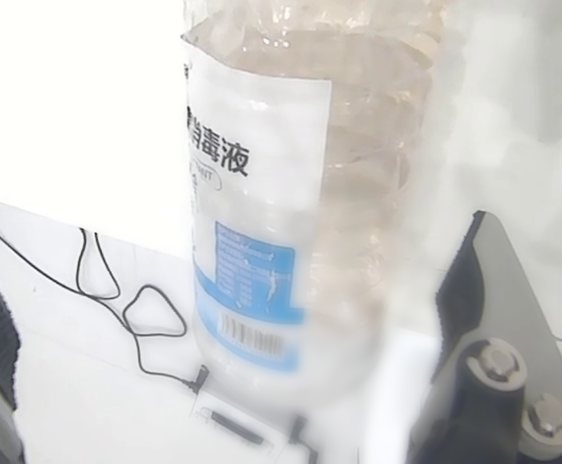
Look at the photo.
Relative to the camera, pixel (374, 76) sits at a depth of 10.5 cm.
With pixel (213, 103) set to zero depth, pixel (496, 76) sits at 4.0 cm.
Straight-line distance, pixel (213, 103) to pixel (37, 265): 131.4 cm.
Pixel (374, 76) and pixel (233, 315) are 7.4 cm apart.
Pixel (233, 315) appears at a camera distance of 14.2 cm.
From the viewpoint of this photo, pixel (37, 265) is 126.5 cm away.
